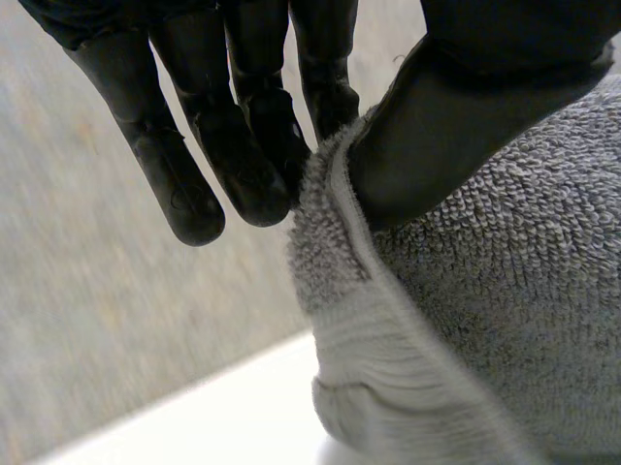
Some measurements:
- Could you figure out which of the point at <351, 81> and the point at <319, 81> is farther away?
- I'd go with the point at <351, 81>.
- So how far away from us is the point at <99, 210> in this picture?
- It's 53.8 centimeters away.
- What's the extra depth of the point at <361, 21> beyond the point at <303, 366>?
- I'd say 15.3 centimeters.
